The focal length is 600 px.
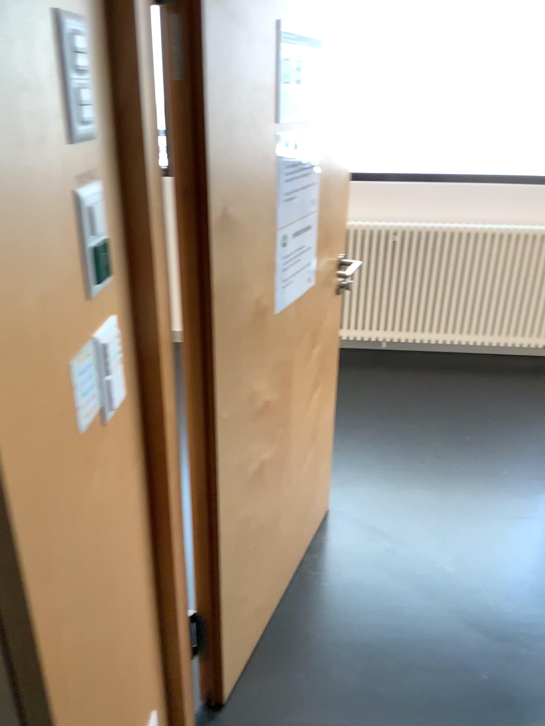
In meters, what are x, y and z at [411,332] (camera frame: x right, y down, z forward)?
(0.88, -0.15, 3.80)

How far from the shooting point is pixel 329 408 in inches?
85.7

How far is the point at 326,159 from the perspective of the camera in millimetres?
1682

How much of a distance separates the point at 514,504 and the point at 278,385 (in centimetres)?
139

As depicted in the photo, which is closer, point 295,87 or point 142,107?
point 142,107

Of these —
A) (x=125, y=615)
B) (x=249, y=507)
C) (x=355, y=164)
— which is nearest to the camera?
(x=125, y=615)

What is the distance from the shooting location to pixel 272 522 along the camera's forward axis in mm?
1821

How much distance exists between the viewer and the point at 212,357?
1.27 m

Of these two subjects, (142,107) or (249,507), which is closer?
(142,107)

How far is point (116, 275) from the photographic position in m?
0.96

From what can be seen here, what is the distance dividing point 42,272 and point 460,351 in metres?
3.44

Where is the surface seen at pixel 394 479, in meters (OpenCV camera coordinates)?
(0.54, 0.54, 2.64)

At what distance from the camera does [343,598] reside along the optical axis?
202 cm

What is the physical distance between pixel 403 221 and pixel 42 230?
3.11 m

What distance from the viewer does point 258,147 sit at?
50.6 inches

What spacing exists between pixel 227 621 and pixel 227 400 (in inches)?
25.7

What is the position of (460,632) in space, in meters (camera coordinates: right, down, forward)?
(0.59, 0.87, 1.90)

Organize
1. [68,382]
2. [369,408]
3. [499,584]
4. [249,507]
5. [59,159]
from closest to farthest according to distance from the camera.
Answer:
[59,159]
[68,382]
[249,507]
[499,584]
[369,408]

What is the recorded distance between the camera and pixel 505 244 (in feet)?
11.6

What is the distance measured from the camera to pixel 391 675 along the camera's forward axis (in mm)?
1754

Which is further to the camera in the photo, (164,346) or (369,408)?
(369,408)

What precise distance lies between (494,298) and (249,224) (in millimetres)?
2715

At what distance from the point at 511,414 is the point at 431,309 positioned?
2.79 feet
